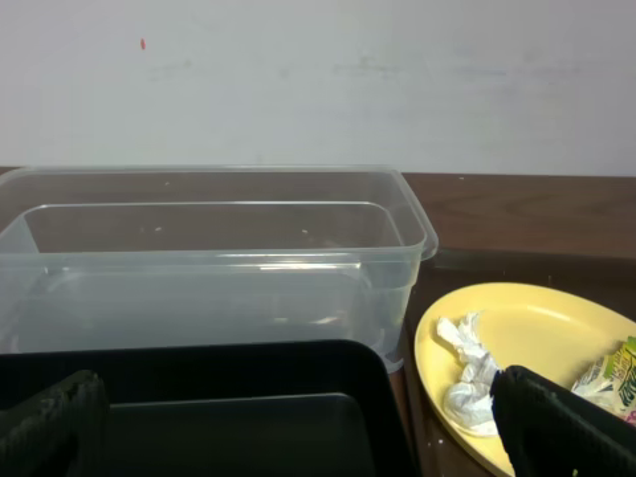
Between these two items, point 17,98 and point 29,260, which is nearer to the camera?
point 29,260

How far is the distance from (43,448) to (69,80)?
58.5cm

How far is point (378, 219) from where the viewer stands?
36.6cm

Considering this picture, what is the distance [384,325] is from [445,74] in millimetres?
382

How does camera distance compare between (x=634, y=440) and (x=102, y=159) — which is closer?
(x=634, y=440)

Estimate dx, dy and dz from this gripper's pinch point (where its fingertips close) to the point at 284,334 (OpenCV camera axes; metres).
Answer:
(-0.018, 0.033, 0.202)

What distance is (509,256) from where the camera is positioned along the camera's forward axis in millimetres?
422

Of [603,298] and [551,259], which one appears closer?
[603,298]

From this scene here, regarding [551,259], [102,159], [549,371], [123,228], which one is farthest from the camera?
[102,159]

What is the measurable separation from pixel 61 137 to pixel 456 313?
0.550 meters

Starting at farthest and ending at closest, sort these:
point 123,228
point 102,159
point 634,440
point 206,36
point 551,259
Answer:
point 102,159 → point 206,36 → point 551,259 → point 123,228 → point 634,440

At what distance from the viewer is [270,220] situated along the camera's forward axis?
382mm

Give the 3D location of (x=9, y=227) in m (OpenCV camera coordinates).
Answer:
(-0.241, -0.009, 0.322)

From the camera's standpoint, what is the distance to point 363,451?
0.837 ft

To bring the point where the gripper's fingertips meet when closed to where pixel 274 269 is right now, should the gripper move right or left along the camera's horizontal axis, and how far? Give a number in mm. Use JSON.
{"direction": "left", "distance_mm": 21}

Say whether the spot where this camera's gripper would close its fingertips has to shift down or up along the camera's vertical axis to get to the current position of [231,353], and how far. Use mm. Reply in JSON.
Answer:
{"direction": "down", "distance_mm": 38}

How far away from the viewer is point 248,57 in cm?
52.7

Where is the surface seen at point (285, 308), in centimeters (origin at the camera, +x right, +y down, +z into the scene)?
(-2.2, 4.6, 28.2)

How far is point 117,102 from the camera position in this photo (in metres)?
0.549

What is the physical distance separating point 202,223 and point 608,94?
54.4cm

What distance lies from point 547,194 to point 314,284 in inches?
17.16

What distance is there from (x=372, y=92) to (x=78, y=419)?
53.3cm

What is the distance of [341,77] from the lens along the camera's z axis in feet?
1.784

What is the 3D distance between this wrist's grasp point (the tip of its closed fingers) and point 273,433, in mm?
187

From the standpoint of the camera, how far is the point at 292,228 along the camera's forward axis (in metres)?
0.386

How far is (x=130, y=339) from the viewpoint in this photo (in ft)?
0.948

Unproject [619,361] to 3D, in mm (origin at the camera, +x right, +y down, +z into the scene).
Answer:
(203, 83, 298)
